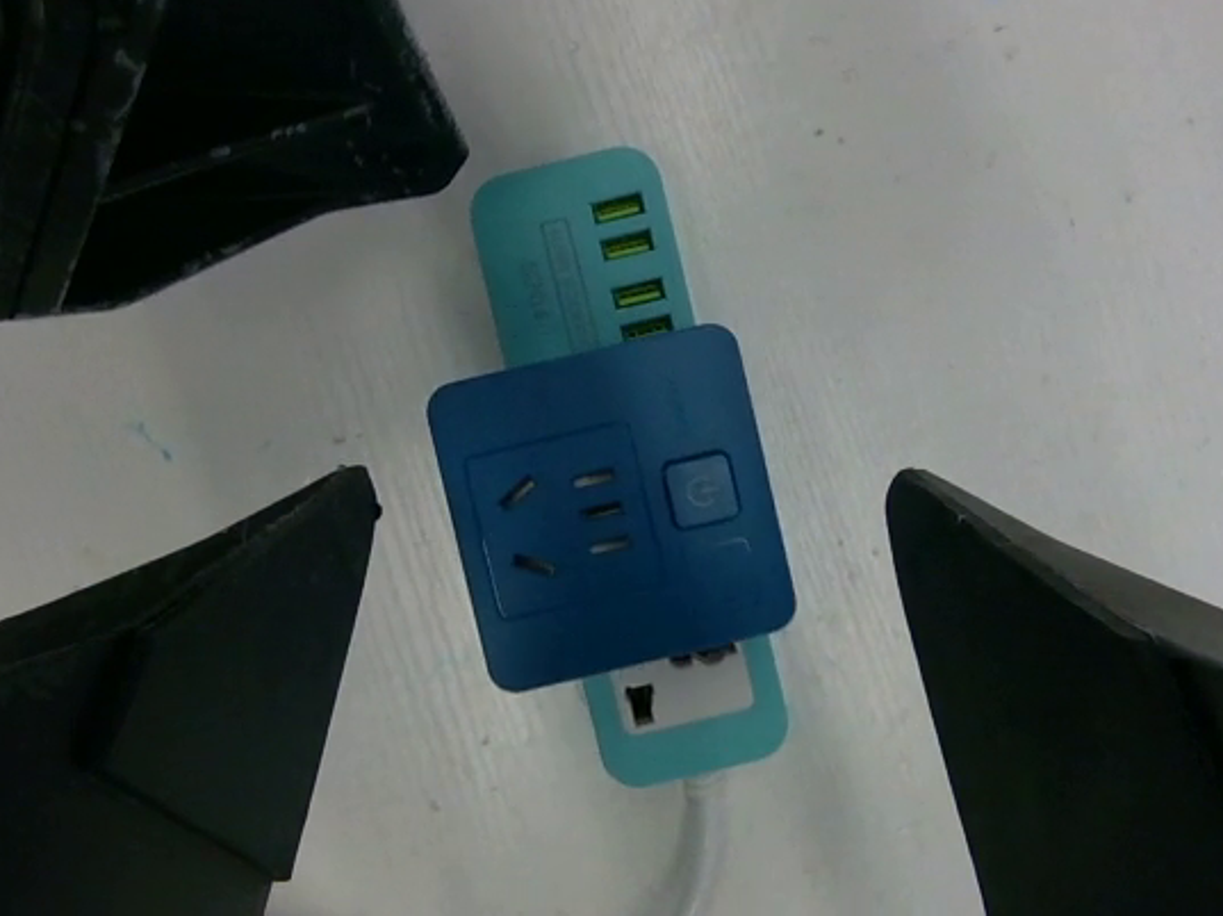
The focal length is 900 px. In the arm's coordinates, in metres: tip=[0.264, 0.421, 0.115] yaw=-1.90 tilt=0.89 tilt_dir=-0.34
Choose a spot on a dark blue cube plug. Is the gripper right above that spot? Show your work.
Dark blue cube plug: pixel (602, 502)
Spot straight below the gripper: (628, 483)
Error right in the image ≈ -0.004 m
Error up in the image ≈ -0.004 m
Image right, in the arm's axes = (cos(yaw), sin(yaw)) = (cos(-1.90), sin(-1.90)) = (-0.323, -0.946)
Image up, in the arm's axes = (-sin(yaw), cos(yaw)) = (0.946, -0.323)
Move = error right × image right + error up × image up = -0.004 × (-0.323, -0.946) + (-0.004) × (0.946, -0.323) = (-0.002, 0.005) m
Goal = tip + move = (0.264, 0.421) + (-0.002, 0.005) = (0.262, 0.426) m
Length of the move = √((-0.002)² + 0.005²) = 0.005 m
Lined up (within 0.02 m)? 0.005 < 0.02, so yes
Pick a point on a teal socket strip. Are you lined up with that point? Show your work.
Teal socket strip: pixel (565, 233)
Spot straight below the gripper: (628, 483)
Error right in the image ≈ -0.015 m
Error up in the image ≈ 0.055 m
Image right, in the arm's axes = (cos(yaw), sin(yaw)) = (cos(-1.90), sin(-1.90)) = (-0.323, -0.946)
Image up, in the arm's axes = (-sin(yaw), cos(yaw)) = (0.946, -0.323)
Move = error right × image right + error up × image up = -0.015 × (-0.323, -0.946) + 0.055 × (0.946, -0.323) = (0.057, -0.004) m
Goal = tip + move = (0.264, 0.421) + (0.057, -0.004) = (0.321, 0.417) m
Length of the move = √(0.057² + (-0.004)²) = 0.057 m
Lined up (within 0.02 m)? 0.057 ≥ 0.02, so no
